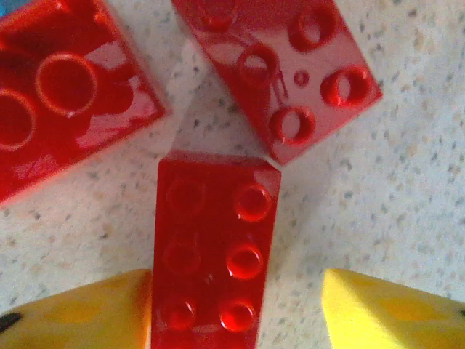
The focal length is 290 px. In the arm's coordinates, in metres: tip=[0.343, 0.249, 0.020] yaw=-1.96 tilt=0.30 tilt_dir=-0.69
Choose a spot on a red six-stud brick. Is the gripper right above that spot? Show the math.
Red six-stud brick: pixel (214, 247)
Spot straight below the gripper: (237, 283)
Error right in the image ≈ -0.008 m
Error up in the image ≈ 0.019 m
Image right, in the arm's axes = (cos(yaw), sin(yaw)) = (cos(-1.96), sin(-1.96)) = (-0.379, -0.925)
Image up, in the arm's axes = (-sin(yaw), cos(yaw)) = (0.925, -0.379)
Move = error right × image right + error up × image up = -0.008 × (-0.379, -0.925) + 0.019 × (0.925, -0.379) = (0.021, 0.000) m
Target = tip + move = (0.343, 0.249) + (0.021, 0.000) = (0.364, 0.249) m
Length of the move = √(0.021² + 0.000²) = 0.021 m
Lined up (within 0.02 m)? 0.021 ≥ 0.02, so no
